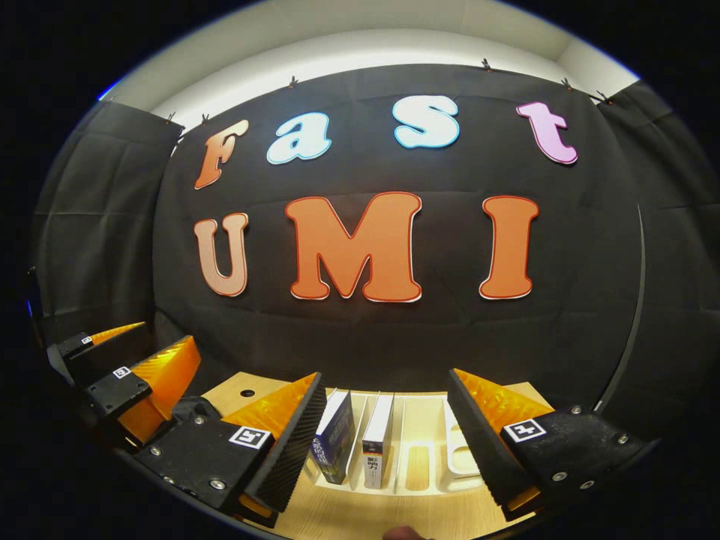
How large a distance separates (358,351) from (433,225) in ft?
1.498

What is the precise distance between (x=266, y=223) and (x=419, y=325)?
549mm

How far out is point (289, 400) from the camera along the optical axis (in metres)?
0.109

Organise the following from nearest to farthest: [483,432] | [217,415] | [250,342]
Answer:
1. [483,432]
2. [217,415]
3. [250,342]

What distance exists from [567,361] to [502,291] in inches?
17.27

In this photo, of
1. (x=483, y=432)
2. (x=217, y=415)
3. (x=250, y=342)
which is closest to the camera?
(x=483, y=432)

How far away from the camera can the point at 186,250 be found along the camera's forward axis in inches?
30.67

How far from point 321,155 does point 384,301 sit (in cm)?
49.3

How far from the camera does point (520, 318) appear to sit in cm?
54.8

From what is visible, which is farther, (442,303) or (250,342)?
(250,342)

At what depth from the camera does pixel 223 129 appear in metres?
0.674

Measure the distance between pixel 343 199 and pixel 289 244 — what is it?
0.210 m

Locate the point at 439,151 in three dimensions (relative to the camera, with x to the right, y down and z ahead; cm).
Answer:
(19.6, -34.5, 52.3)

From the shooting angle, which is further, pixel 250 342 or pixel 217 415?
pixel 250 342

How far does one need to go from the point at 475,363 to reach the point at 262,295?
70.2 centimetres

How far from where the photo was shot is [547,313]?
0.526 m

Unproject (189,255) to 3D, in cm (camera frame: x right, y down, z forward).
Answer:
(-67.9, -7.1, 77.8)

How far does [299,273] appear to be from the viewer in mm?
667

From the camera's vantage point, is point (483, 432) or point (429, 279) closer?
point (483, 432)

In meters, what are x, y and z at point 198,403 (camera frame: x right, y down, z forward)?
(-0.483, 0.431, 0.471)

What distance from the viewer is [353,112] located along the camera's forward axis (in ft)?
1.862

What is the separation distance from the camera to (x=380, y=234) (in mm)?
585

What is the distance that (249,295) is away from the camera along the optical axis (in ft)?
2.398
